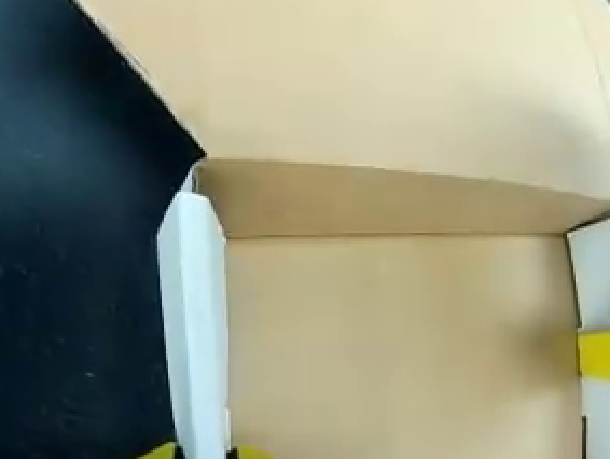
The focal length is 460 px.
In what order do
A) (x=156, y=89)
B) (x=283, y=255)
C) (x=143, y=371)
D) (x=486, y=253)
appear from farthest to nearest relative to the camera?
(x=486, y=253), (x=283, y=255), (x=143, y=371), (x=156, y=89)

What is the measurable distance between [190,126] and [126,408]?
0.230 feet

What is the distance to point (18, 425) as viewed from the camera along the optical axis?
0.086 m

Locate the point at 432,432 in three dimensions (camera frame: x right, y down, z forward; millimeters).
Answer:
(45, 65, 137)

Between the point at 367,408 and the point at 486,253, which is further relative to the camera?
the point at 486,253

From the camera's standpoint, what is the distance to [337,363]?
0.415 ft

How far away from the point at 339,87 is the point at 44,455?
110mm

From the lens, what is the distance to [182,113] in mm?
80

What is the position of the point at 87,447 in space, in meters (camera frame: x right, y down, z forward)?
(-0.052, 0.053, 0.093)

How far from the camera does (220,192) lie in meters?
0.097

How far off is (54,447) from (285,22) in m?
0.113

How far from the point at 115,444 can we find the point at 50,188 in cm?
6.8

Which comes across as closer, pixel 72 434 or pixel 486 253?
pixel 72 434

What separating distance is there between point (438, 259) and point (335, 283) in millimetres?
44

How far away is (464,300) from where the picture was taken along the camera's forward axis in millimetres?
155

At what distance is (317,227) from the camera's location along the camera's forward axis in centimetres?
12.6

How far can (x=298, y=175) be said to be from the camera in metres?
0.094

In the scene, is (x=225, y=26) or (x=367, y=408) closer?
(x=225, y=26)

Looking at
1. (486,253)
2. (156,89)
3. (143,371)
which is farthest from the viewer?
(486,253)

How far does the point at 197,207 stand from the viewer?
8.2 centimetres

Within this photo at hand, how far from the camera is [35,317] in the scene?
9.5 cm

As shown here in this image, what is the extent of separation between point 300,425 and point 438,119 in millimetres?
88

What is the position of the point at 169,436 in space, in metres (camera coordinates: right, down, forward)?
(-0.033, 0.052, 0.102)
